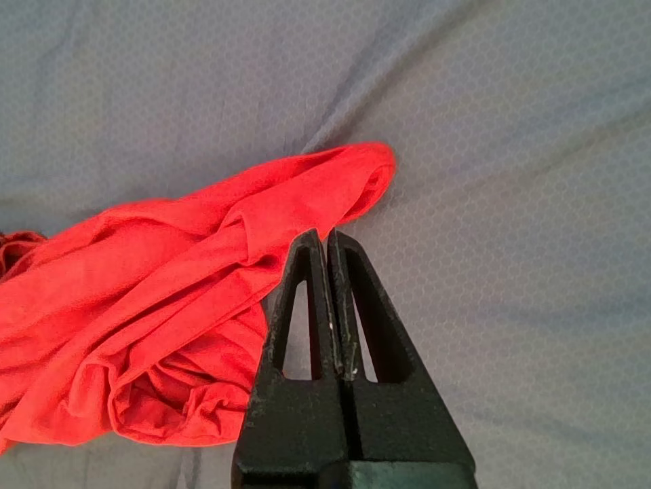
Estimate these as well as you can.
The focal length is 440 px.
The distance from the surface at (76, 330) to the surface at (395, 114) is 29 cm.
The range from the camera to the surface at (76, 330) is 33 cm.
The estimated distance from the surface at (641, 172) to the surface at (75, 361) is 40 cm.
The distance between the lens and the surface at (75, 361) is 32 cm.
